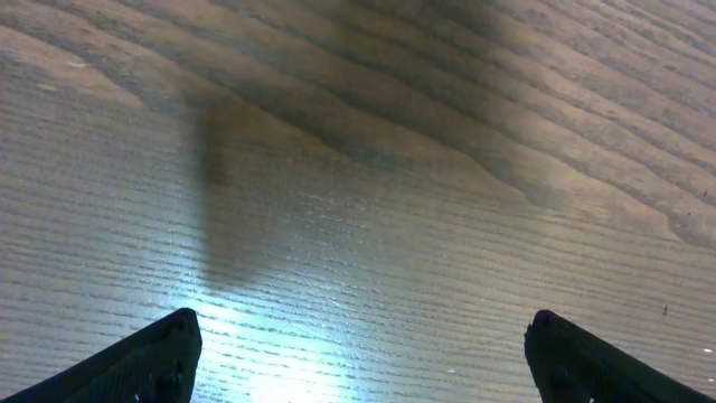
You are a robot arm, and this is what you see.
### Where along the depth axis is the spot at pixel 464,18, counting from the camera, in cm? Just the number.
15.1

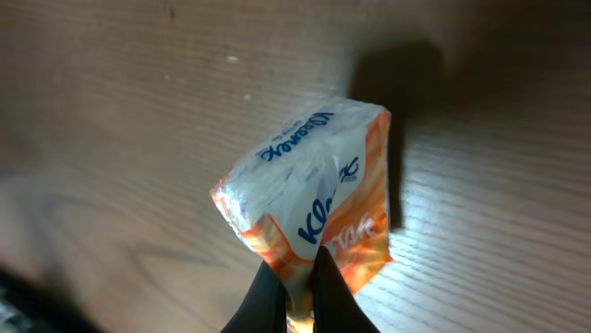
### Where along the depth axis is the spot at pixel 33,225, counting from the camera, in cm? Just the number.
31.3

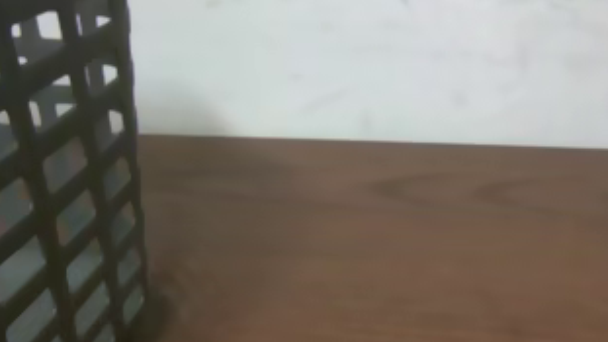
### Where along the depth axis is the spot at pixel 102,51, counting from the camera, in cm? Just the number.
28.3

